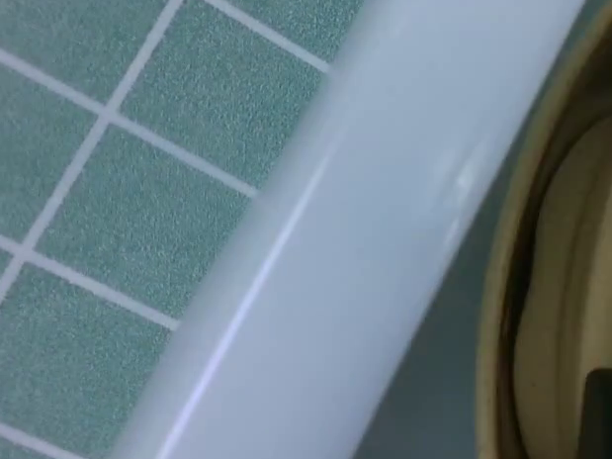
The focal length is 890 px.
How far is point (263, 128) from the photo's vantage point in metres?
0.243

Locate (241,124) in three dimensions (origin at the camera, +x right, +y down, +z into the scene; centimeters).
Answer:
(-1.7, -2.8, 24.2)

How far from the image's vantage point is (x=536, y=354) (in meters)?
0.156

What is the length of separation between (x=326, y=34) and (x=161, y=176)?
5.9cm

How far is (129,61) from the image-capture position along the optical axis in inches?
9.31

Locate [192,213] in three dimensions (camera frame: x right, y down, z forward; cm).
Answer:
(-3.0, -0.4, 23.9)

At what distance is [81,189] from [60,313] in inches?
1.24

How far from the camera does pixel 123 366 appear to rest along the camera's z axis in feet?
0.774

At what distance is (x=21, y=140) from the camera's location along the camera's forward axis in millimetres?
232

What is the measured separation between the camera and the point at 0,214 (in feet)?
0.757

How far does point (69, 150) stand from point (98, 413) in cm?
6.7

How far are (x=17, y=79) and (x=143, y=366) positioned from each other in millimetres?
79

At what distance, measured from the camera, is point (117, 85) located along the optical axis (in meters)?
0.236

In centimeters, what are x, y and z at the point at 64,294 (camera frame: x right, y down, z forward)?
(-6.0, 1.6, 23.4)

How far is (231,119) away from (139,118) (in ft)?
0.077

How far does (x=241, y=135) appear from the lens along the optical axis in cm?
24.2

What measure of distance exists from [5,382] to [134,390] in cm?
3.1

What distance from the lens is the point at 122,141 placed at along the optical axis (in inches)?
9.30
